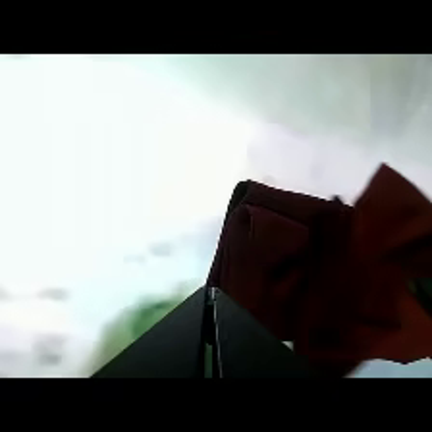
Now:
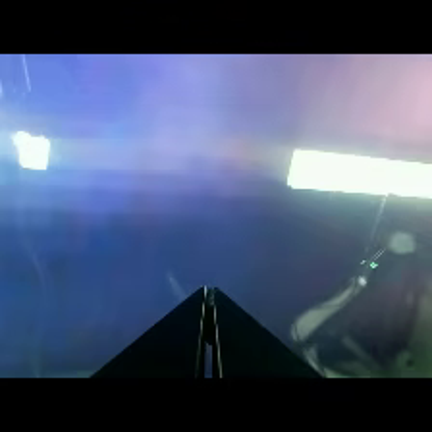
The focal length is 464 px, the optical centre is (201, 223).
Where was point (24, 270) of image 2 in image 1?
out of view
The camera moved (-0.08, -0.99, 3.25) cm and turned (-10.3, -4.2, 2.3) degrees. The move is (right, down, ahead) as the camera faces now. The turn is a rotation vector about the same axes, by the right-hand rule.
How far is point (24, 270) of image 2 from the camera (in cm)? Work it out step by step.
Same point in image 1: out of view, so can't triangulate
Estimated depth: about 34.0 cm
